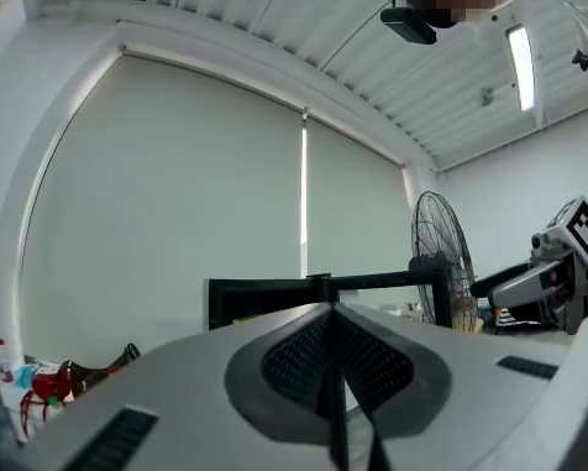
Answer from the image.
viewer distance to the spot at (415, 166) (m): 2.27
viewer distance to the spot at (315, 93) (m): 1.48
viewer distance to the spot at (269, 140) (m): 1.36
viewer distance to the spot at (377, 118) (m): 1.82
